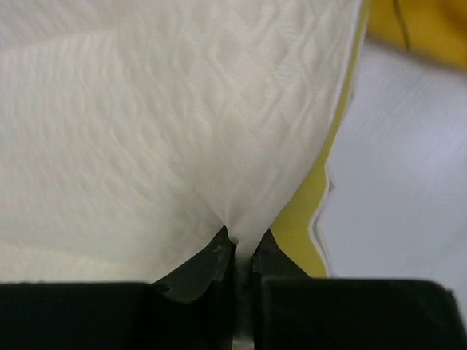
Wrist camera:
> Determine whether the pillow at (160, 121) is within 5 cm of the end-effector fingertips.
No.
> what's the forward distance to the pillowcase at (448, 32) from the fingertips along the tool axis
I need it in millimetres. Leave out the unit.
134
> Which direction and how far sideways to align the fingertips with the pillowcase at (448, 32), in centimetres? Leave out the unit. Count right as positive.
13.4
